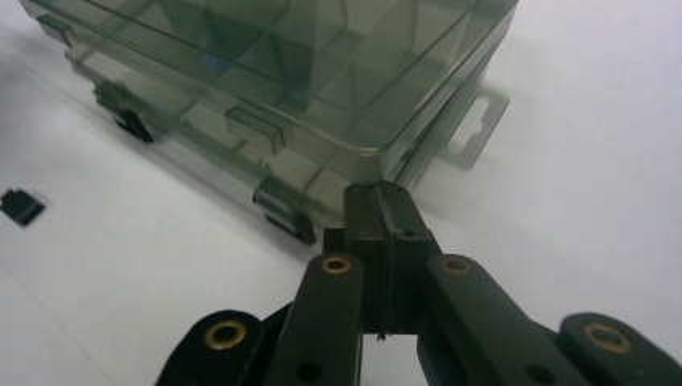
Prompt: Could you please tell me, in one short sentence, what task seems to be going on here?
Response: The gripper seems to be opening or closing the lid of a clear plastic compartment box.

Prompt: depth of the dark adapter @ (21, 208)
[centimetres] Format: JSON
Response: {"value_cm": 18.8}

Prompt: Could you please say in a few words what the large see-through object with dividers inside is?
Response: A clear plastic compartment box

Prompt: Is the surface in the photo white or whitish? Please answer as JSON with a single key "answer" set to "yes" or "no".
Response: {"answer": "yes"}

Prompt: What's the range from the camera to the spot at (605, 34), in centimetres? Format: JSON
Response: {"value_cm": 20.6}

Prompt: So how far away from us is the spot at (137, 232) in this picture, in centimetres? Format: JSON
Response: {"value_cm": 18.0}

Prompt: Let me check the distance from the dark adapter @ (21, 208) to the spot at (378, 348). [centimetres] Format: JSON
Response: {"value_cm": 20.1}

